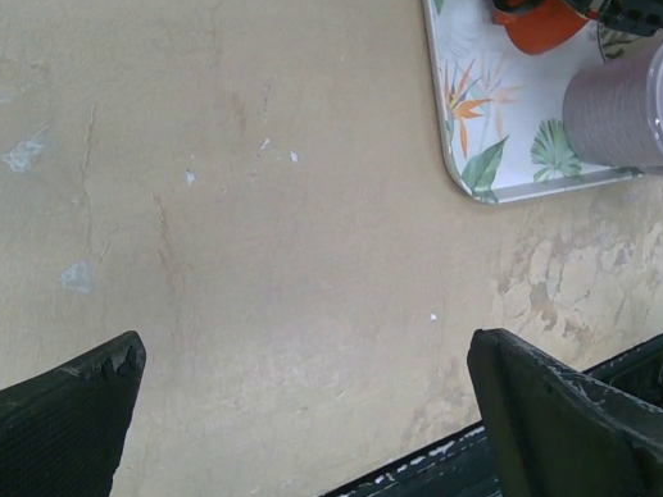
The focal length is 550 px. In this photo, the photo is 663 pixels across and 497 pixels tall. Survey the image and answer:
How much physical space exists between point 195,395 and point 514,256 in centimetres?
28.8

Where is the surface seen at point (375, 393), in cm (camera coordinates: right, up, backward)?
(3.2, -10.6, -39.9)

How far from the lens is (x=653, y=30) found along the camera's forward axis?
328 mm

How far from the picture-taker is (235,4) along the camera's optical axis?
346 mm

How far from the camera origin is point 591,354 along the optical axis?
524 millimetres

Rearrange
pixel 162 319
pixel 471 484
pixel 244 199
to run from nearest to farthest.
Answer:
pixel 162 319, pixel 244 199, pixel 471 484

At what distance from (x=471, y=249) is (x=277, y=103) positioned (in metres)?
0.196

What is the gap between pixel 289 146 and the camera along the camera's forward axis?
365 millimetres

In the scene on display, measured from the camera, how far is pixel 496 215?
459 mm

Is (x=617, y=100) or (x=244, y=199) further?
(x=617, y=100)

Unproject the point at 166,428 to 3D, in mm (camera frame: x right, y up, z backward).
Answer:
(-97, -106, -326)

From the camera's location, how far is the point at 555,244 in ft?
1.632

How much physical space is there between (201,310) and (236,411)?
6.8cm

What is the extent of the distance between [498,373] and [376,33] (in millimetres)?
321

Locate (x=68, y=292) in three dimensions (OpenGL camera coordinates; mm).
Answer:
(-142, -24, -300)

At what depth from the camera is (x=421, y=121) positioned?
0.419 meters

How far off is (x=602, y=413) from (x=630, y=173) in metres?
0.519

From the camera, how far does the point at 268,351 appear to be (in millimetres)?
358

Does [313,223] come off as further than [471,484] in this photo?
No

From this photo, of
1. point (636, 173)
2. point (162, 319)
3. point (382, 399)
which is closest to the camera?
point (162, 319)

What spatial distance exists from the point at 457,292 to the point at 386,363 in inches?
3.32

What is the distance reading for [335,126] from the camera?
38.2 centimetres

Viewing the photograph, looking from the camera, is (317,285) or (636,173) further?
(636,173)
